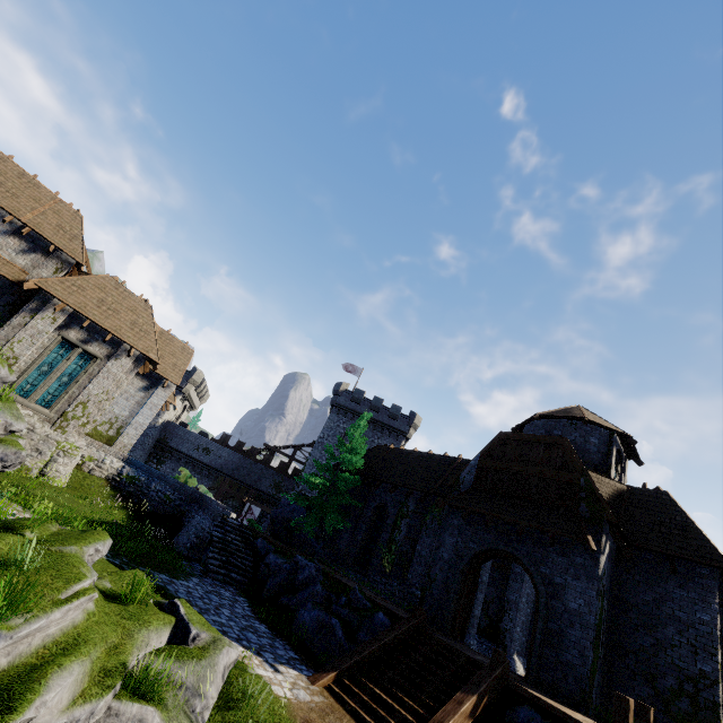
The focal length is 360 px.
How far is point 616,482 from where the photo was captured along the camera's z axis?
17438 millimetres

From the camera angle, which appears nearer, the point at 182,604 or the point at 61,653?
the point at 61,653

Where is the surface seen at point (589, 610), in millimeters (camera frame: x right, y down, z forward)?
(7635, 8355, 12125)

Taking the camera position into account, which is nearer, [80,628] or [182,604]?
[80,628]

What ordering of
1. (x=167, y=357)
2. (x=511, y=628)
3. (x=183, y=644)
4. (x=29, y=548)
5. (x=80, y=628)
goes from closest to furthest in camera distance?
(x=80, y=628) < (x=29, y=548) < (x=183, y=644) < (x=511, y=628) < (x=167, y=357)

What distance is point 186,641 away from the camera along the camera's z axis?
7891 mm

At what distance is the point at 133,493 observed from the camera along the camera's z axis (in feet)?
67.7

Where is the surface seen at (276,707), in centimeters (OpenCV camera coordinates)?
(-187, 758, 791)

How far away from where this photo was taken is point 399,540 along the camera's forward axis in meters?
21.1

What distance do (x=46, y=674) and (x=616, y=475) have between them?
77.5ft

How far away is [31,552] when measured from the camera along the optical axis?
6.82m

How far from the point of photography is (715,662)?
465 inches

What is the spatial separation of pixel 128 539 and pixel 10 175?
21.9 metres

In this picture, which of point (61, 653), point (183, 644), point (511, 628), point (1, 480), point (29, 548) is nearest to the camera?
point (61, 653)

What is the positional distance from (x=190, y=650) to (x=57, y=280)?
19.9 metres

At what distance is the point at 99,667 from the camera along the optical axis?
6188mm

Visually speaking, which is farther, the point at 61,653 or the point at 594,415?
the point at 594,415

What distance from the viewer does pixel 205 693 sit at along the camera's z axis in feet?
23.7

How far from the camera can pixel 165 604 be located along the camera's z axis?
8961 mm

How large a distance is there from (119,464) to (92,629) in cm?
1743

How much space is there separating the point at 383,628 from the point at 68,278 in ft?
75.2

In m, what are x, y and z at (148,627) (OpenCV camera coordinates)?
(-4.39, 5.49, 7.45)

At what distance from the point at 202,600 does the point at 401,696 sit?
685cm
